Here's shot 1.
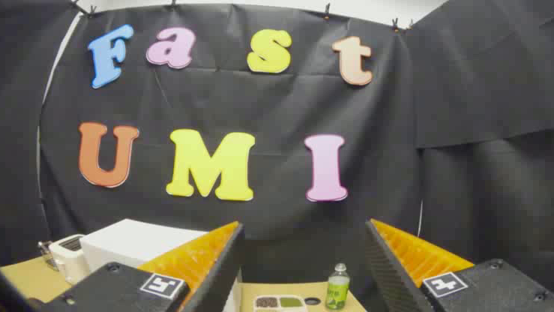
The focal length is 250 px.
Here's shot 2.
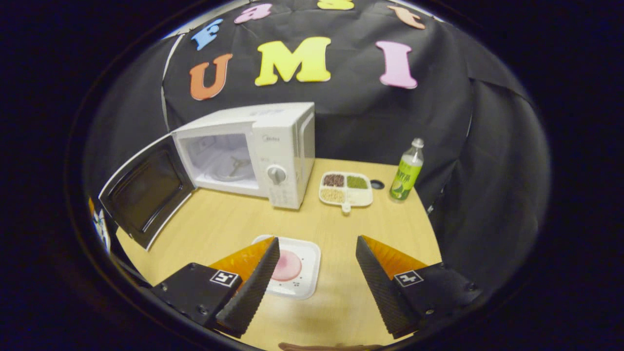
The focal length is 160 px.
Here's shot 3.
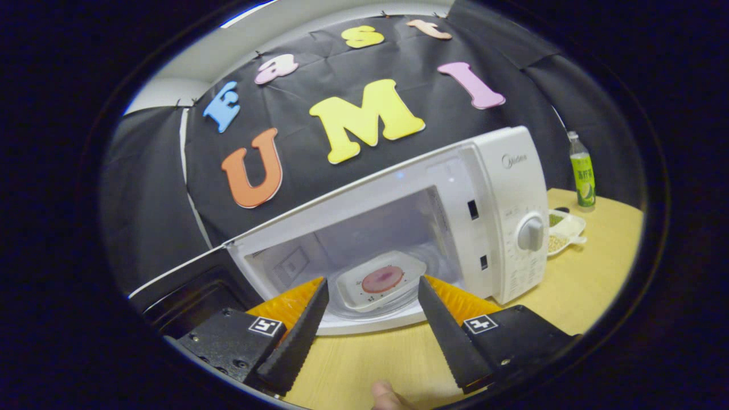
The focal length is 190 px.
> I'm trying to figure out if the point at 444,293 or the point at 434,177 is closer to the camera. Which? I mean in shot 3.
point at 444,293
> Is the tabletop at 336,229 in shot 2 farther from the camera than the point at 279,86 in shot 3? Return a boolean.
false
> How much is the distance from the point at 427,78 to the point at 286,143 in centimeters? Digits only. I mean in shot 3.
59.5
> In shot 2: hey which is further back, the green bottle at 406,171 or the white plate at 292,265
green bottle
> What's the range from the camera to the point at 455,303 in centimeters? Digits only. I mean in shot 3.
9.2
